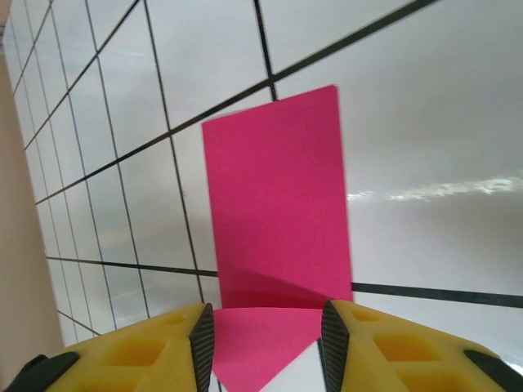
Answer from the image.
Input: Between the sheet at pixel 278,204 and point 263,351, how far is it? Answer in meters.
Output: roughly 0.088 m
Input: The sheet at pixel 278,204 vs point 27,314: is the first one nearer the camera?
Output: yes
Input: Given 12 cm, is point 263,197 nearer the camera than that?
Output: no
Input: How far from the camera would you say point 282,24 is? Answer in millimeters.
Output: It's roughly 146 mm from the lens.
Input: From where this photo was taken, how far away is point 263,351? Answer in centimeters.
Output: About 18.6 cm.
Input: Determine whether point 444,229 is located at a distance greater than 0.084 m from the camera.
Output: yes
